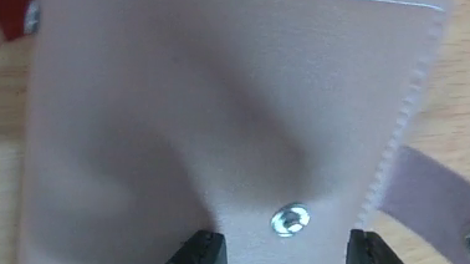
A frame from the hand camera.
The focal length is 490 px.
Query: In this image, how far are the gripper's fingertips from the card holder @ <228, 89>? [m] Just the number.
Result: 0.037
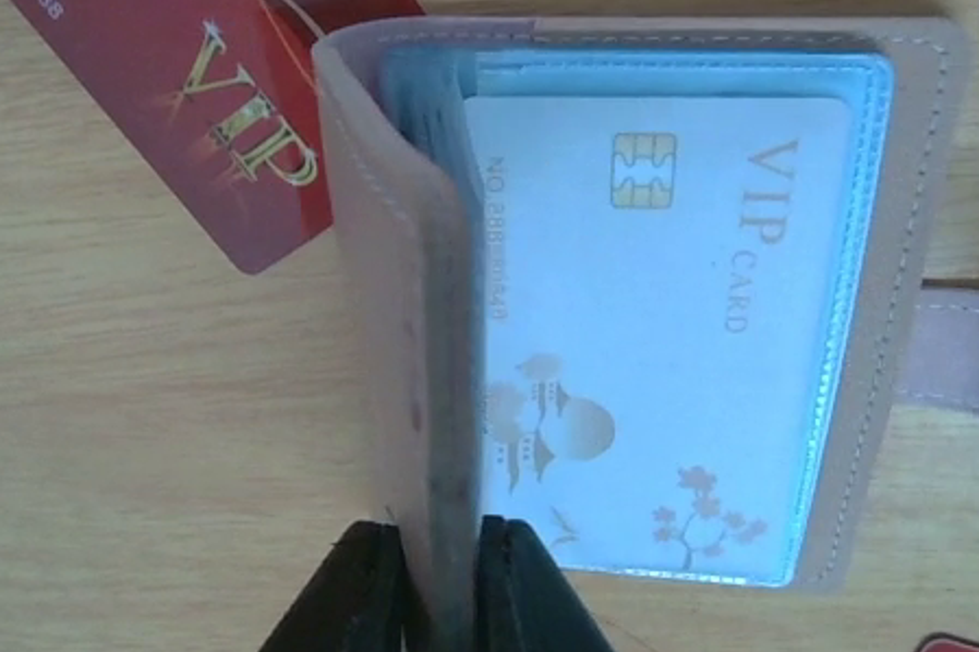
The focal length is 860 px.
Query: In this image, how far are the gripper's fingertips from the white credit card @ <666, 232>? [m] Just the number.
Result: 0.059
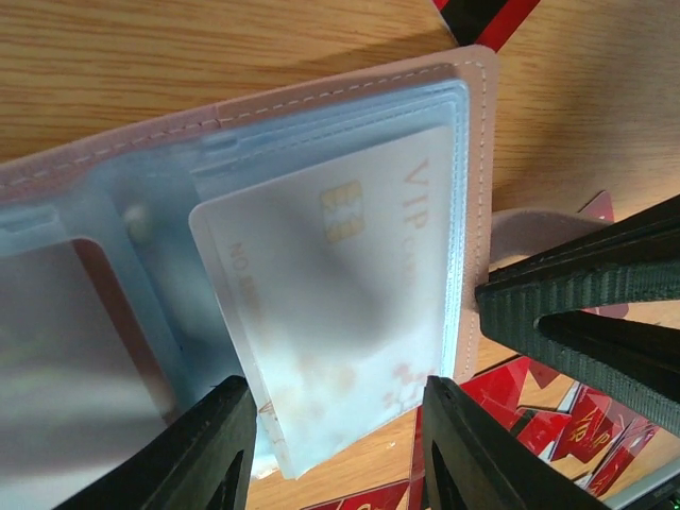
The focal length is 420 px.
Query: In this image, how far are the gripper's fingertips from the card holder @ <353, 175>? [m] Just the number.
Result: 0.051
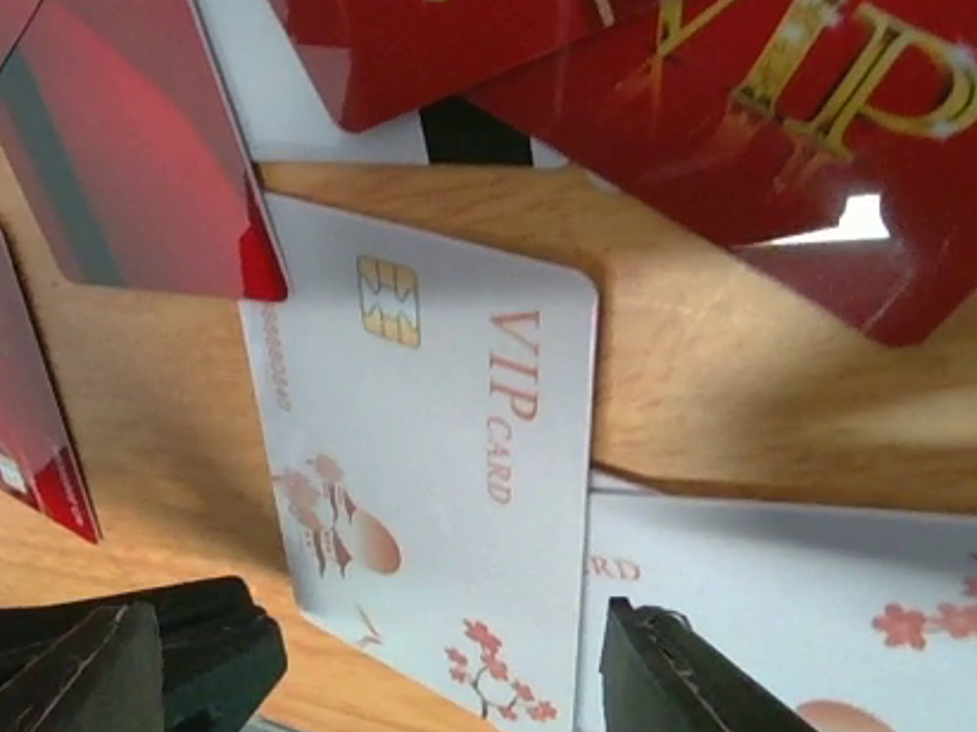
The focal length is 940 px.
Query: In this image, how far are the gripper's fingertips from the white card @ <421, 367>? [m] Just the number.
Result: 0.037
